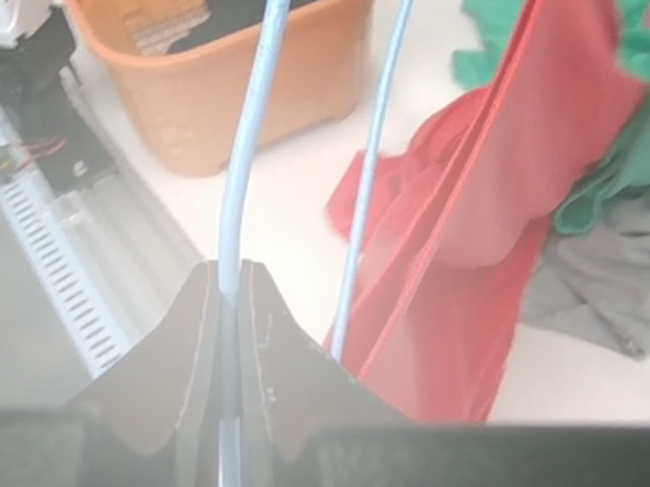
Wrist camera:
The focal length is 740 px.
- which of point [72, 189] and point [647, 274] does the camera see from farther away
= point [72, 189]
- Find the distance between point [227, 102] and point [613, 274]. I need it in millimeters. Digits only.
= 333
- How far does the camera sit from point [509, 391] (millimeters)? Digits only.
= 571
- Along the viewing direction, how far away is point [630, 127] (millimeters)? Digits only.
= 492
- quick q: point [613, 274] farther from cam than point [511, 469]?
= yes
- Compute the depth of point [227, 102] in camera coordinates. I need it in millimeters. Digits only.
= 618
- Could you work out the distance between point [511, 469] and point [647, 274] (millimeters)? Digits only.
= 594
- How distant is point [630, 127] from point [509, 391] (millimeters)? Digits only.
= 209
